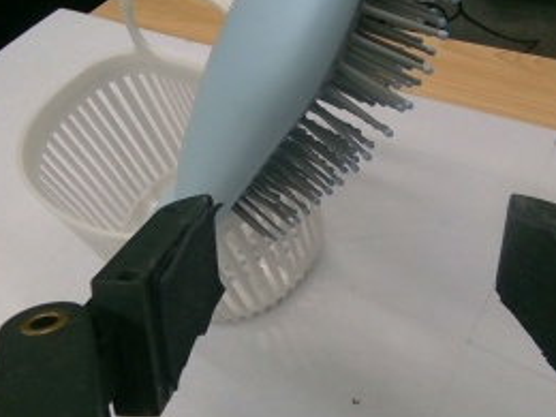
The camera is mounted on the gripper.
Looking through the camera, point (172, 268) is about 3 in away.
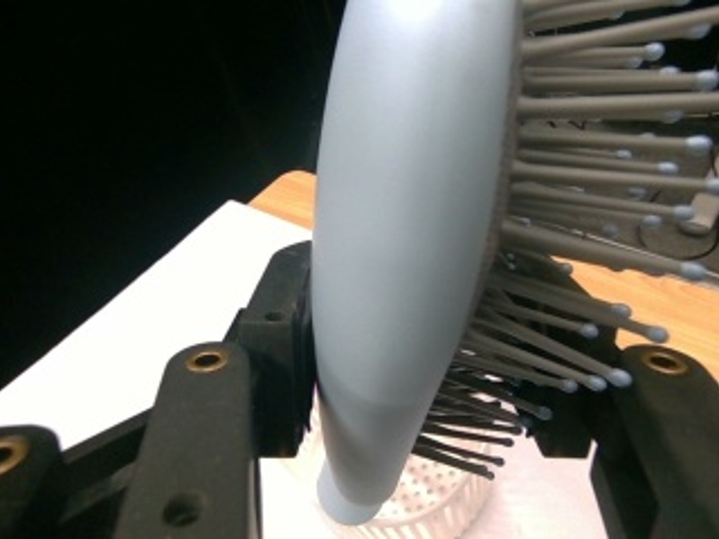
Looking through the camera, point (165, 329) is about 19 in away.
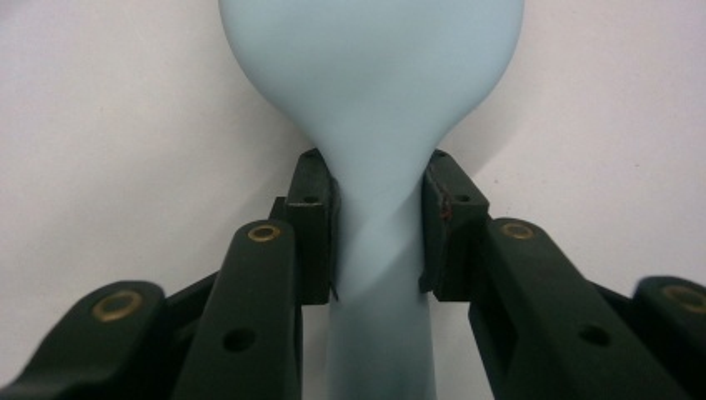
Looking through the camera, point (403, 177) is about 3 in away.
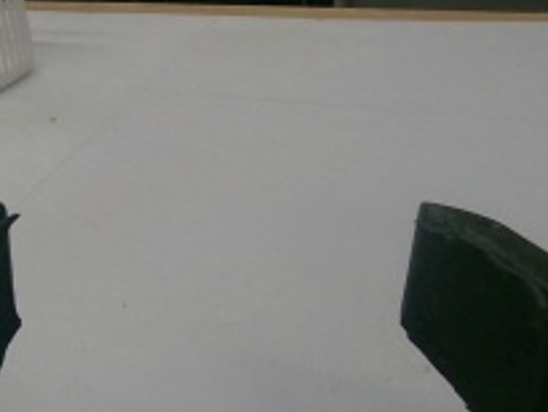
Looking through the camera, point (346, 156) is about 11 in away.
